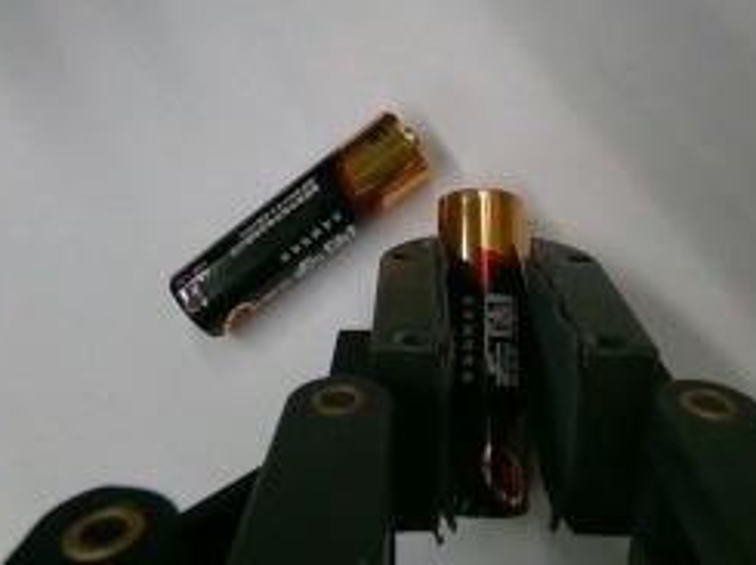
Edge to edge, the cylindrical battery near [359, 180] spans 1.3 cm.
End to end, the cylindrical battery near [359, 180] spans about 4.8 cm.
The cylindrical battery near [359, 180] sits 11.3 cm from the camera.
